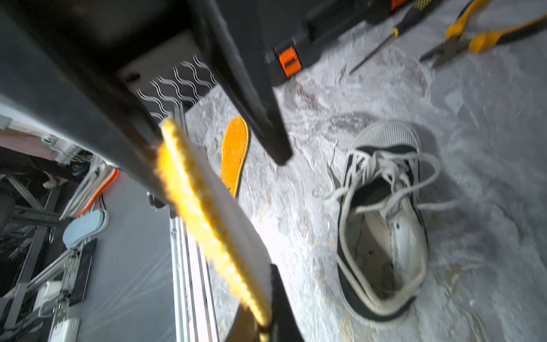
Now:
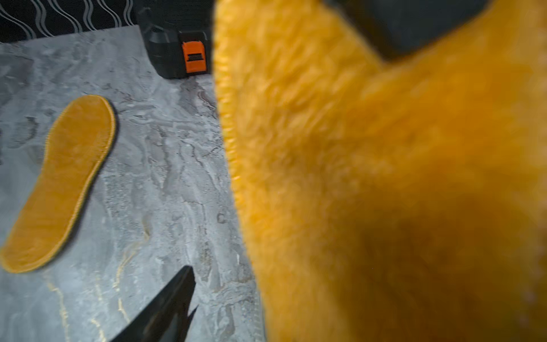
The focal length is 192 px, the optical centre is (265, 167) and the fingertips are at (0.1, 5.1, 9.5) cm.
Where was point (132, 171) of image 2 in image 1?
[259, 161]
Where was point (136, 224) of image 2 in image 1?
[263, 195]
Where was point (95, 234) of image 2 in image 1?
[244, 200]
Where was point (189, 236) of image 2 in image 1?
[293, 205]
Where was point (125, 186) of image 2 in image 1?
[256, 172]
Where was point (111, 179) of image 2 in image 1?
[249, 168]
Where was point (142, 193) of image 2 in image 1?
[265, 176]
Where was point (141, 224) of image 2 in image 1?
[265, 196]
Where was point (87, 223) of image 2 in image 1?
[241, 194]
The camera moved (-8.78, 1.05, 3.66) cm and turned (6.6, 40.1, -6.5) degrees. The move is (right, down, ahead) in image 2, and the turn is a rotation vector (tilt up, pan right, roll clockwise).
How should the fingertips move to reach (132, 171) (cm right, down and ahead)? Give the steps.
In image 1: (259, 161)
Lens distortion: small
With the camera's turn undone = (259, 161) rotated by (-6.6, -40.1, 6.5) degrees = (92, 175)
Parallax in x = 92 - 132 = -40 px
Pixels from centre = 92 - 265 = -173 px
Depth = (focal length × move right - pixels from centre × move ahead) / parallax = (192 × (-8.78) - (-173) × 3.66) / (-40) = (-1685.76 - (-633.18)) / (-40) = -1052.58 / (-40) = 26.3 cm
Right of the camera = (x - centre x) × depth / focal length = (132 - 265) × 26.3 / 192 = -18.2 cm
Down from the camera = (y - centre y) × depth / focal length = (171 - 167) × 26.3 / 192 = 0.5 cm
Offset = (right, down, depth) - fingertips = (-18.2, 0.5, 26.3) - (0.1, 5.1, 9.5) = (-18.3, -4.6, 16.8) cm
If I closed now, would that point be between the fingertips? no
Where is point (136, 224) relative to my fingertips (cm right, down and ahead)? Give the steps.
In image 1: (263, 195)
Lens distortion: small
With the camera's turn undone = (263, 195) rotated by (-6.6, -40.1, 6.5) degrees = (90, 222)
Parallax in x = 90 - 136 = -46 px
Pixels from centre = 90 - 265 = -175 px
Depth = (focal length × move right - pixels from centre × move ahead) / parallax = (192 × (-8.78) - (-175) × 3.66) / (-46) = (-1685.76 - (-640.5)) / (-46) = -1045.26 / (-46) = 22.7 cm
Right of the camera ≈ -15.2 cm
Down from the camera ≈ 6.3 cm
Offset = (right, down, depth) - fingertips = (-15.2, 6.3, 22.7) - (0.1, 5.1, 9.5) = (-15.3, 1.2, 13.2) cm
If I closed now, would that point be between the fingertips? no
